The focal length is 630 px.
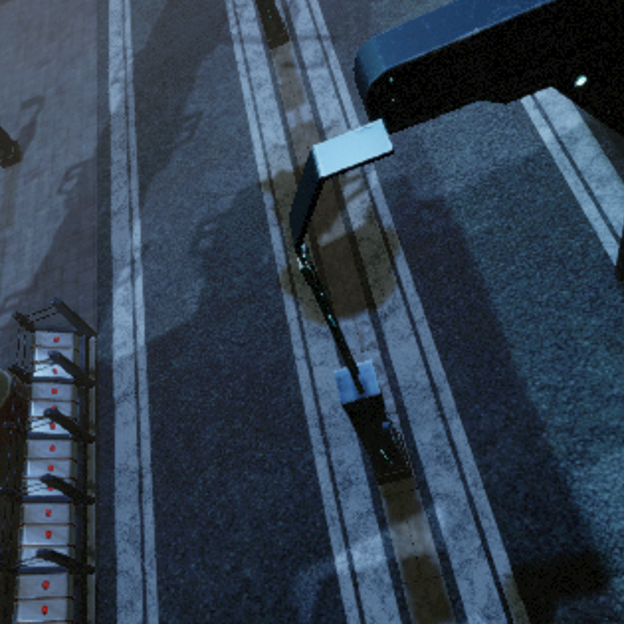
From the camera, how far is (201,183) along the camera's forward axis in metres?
14.1

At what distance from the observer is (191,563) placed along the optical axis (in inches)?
361

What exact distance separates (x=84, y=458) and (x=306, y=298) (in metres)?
4.87

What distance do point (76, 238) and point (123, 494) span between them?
6684 mm

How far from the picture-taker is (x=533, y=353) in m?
9.71

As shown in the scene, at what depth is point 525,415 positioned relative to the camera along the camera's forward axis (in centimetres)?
919

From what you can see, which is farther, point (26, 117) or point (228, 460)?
point (26, 117)

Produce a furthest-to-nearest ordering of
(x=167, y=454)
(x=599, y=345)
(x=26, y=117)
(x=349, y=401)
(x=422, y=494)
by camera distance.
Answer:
1. (x=26, y=117)
2. (x=167, y=454)
3. (x=599, y=345)
4. (x=422, y=494)
5. (x=349, y=401)

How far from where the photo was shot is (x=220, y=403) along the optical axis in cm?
1070

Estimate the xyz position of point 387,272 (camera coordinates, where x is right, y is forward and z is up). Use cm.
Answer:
(124, 1132, 61)

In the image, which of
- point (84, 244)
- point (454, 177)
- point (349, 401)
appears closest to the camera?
point (349, 401)

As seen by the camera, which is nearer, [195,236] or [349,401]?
[349,401]

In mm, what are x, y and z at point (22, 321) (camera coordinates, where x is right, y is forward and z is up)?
(-5535, 11666, -210)

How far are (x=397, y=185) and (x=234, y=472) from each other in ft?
20.2

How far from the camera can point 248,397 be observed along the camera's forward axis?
1062 cm

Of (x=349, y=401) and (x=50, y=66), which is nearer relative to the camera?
(x=349, y=401)

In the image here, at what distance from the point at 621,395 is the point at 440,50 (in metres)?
5.38

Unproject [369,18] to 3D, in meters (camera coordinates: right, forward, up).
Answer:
(1.18, 15.57, 6.47)

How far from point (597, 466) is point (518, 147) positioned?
6026 mm

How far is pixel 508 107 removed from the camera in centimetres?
1272

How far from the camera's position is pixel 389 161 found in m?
12.8

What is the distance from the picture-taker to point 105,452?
10757 mm

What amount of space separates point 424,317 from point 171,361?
4584 mm
